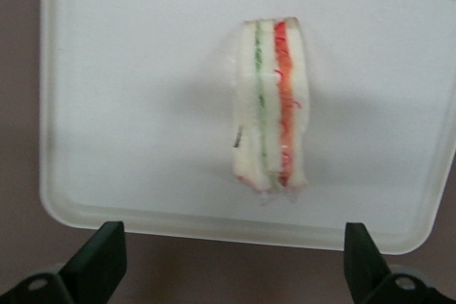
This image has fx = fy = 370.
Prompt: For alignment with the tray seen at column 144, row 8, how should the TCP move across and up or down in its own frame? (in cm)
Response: left 8.8 cm, up 11.0 cm

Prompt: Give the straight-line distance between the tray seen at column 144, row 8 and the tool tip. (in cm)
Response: approx. 21.8 cm

